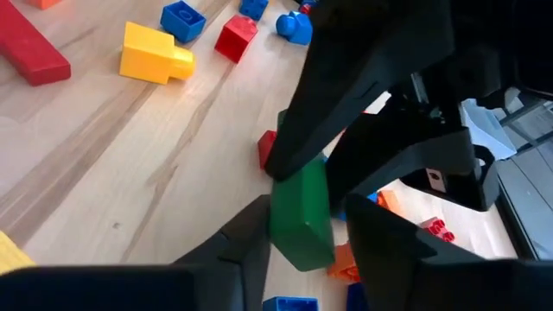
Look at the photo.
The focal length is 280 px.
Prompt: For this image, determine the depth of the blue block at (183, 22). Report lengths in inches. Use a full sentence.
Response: The blue block at (183, 22) lies at roughly 10.8 inches from the camera.

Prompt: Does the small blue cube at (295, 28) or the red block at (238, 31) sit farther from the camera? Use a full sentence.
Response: Of the pair the small blue cube at (295, 28) and the red block at (238, 31), the one farther out is the small blue cube.

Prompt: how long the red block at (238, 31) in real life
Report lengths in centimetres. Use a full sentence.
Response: Judging from the image, the red block at (238, 31) is about 5.1 centimetres long.

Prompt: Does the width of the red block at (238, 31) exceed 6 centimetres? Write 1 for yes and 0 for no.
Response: 0

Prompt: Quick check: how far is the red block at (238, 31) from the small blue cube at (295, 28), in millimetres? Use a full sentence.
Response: The 3D distance between the red block at (238, 31) and the small blue cube at (295, 28) comes to 134 millimetres.

